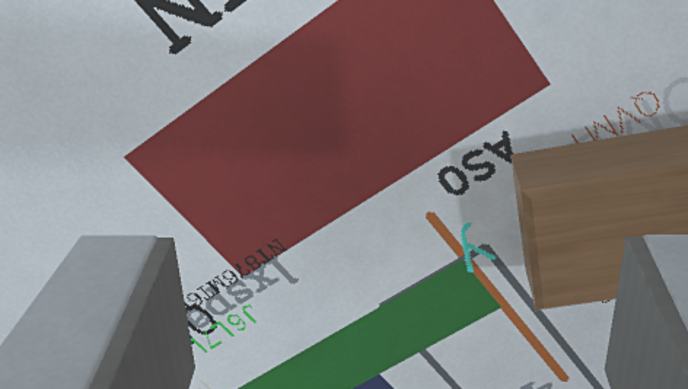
### So how far away from us is point [572, 128] in this picture? Answer in cm. No need to be exact.
Maybe 15 cm.

### Less than 20 cm from the camera: is that where point [56, 325] is? Yes or no?
Yes

### Work out how far point [117, 163] is from point [376, 348]. Answer in cm. No need to be exact.
Somewhere around 7 cm.

### What's the z-distance of point [376, 348] from the camera? Answer in cm. No need to be exact.
Roughly 17 cm.

### camera to point [308, 360] distance pls
Answer in cm. No need to be exact.
Around 18 cm.

### how far away is point [303, 356] from point [572, 128]
Answer in cm. No need to be exact.
Approximately 7 cm.

